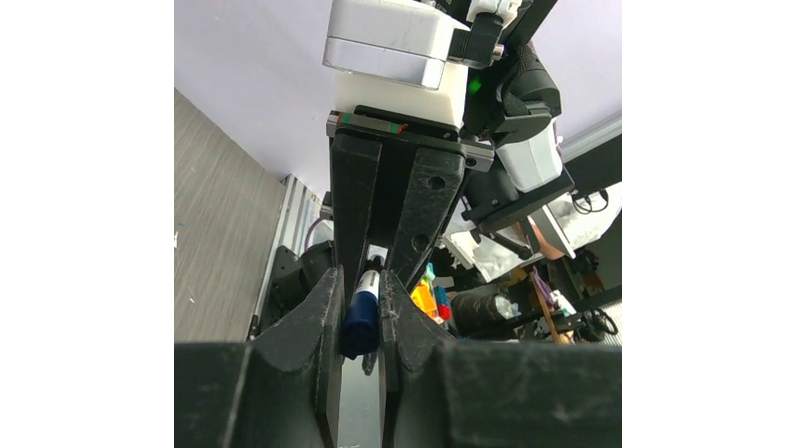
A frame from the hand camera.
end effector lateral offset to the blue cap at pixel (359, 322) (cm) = 0.1 to the right
